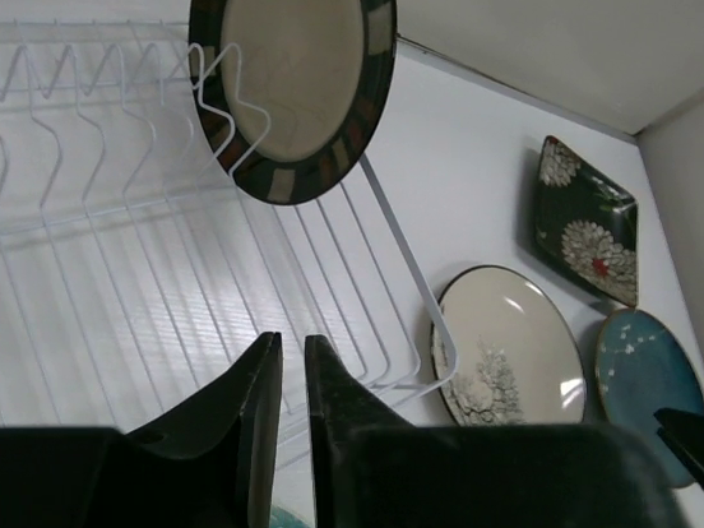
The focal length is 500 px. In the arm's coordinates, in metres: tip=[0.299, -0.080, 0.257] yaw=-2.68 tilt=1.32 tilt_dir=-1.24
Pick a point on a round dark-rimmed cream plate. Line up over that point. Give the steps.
Round dark-rimmed cream plate: at (314, 35)
Spot straight below the gripper: (150, 431)
Offset right in the picture: about 0.048 m
Offset up in the picture: about 0.234 m
Picture right, in the arm's axes = (cos(yaw), sin(yaw)) = (cos(-2.68), sin(-2.68)) = (-0.895, -0.445)
Picture up, in the arm's axes = (-sin(yaw), cos(yaw)) = (0.445, -0.895)
Move = offset right * picture right + offset up * picture up = 0.048 * (-0.895, -0.445) + 0.234 * (0.445, -0.895) = (0.061, -0.231) m
Goal = tip + move = (0.299, -0.080) + (0.061, -0.231) = (0.360, -0.311) m
Length of the move = sqrt(0.061^2 + (-0.231)^2) = 0.239 m
Lined up to begin with (within 0.02 m)? 0.239 >= 0.02, so no
